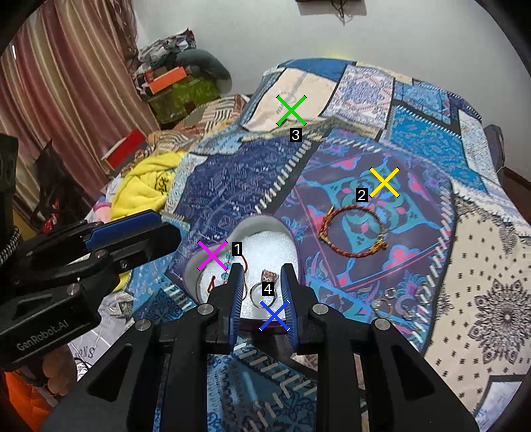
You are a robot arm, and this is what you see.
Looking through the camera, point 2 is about 7.6 inches away.
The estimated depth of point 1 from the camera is 7.0 inches.
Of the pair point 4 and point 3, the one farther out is point 3.
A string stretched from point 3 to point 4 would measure 19.2 inches.
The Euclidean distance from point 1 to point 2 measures 7.7 inches.
